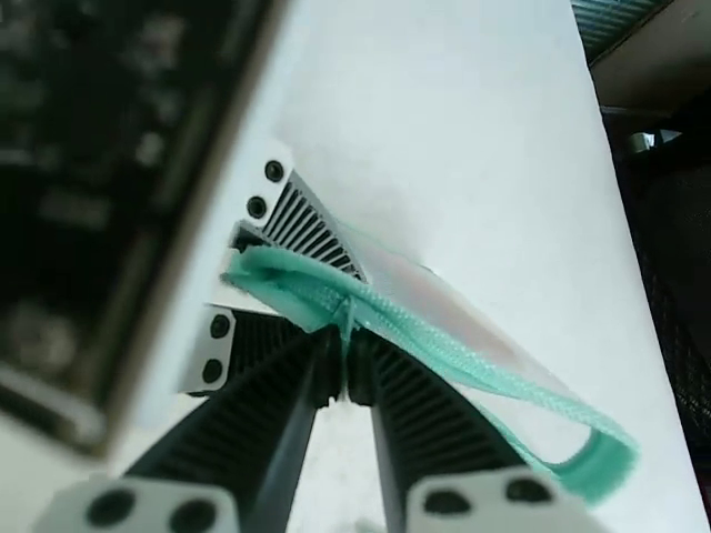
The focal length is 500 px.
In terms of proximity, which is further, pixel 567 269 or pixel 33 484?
pixel 567 269

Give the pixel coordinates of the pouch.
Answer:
(478, 355)

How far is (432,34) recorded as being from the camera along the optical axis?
0.354 metres

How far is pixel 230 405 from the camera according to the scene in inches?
3.97

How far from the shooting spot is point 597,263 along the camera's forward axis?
1.301ft

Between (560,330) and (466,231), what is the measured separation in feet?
0.351

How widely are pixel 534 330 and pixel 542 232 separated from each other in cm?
7.3

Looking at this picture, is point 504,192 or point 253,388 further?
point 504,192

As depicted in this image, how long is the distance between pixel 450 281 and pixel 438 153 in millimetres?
87

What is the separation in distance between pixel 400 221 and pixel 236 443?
247 mm

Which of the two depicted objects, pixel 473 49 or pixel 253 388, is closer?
pixel 253 388

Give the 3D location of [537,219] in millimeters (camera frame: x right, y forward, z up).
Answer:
(140, 375, 29)

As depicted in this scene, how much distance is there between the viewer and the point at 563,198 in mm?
390

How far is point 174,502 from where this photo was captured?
0.251 ft

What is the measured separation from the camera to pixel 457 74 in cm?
35.9

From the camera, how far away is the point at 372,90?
0.327m

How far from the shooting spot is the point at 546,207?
381 millimetres

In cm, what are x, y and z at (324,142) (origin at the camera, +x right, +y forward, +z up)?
(-1.5, 30.9, 7.1)
